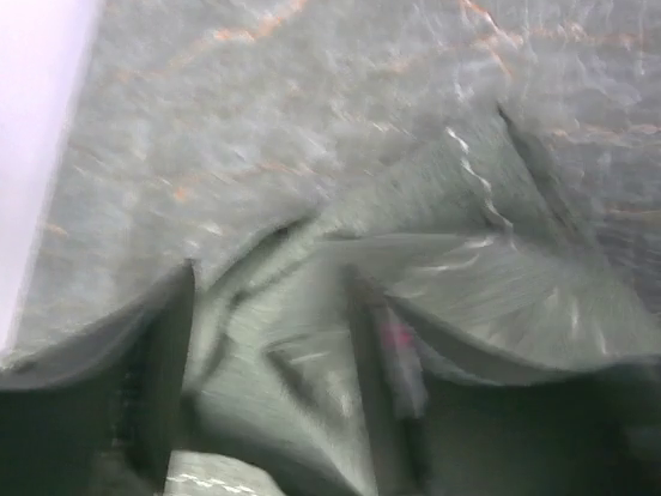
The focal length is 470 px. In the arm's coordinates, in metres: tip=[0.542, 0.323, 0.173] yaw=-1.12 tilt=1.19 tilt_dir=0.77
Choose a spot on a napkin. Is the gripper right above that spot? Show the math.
Napkin: at (470, 282)
Spot straight below the gripper: (429, 287)
Error right in the picture ≈ 0.022 m
Error up in the picture ≈ 0.003 m
Picture right, in the arm's axes = (cos(yaw), sin(yaw)) = (cos(-1.12), sin(-1.12)) = (0.436, -0.900)
Picture up, in the arm's axes = (-sin(yaw), cos(yaw)) = (0.900, 0.436)
Move = error right * picture right + error up * picture up = 0.022 * (0.436, -0.900) + 0.003 * (0.900, 0.436) = (0.012, -0.018) m
Goal = tip + move = (0.542, 0.323) + (0.012, -0.018) = (0.554, 0.305) m
Distance to move = sqrt(0.012^2 + (-0.018)^2) = 0.022 m
Lined up (within 0.02 m)? 0.022 >= 0.02, so no
